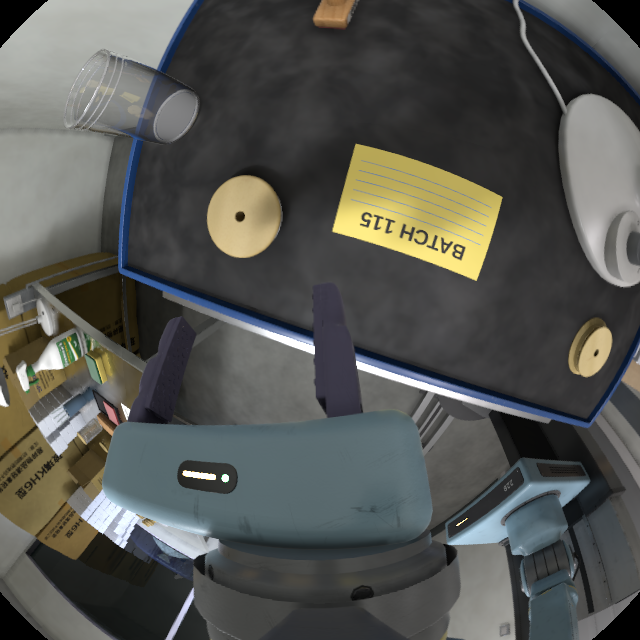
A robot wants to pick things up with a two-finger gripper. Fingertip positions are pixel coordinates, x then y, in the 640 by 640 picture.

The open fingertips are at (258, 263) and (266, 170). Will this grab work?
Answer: Yes

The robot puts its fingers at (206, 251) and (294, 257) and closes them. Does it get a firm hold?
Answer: No

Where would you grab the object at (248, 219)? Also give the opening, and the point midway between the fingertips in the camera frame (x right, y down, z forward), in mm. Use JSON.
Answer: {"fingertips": [[245, 266], [252, 166]], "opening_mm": 90, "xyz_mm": [-62, -89, 199]}

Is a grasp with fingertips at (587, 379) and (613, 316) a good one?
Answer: No

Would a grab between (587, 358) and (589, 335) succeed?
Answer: No

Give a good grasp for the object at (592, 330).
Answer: [[568, 379], [605, 311]]

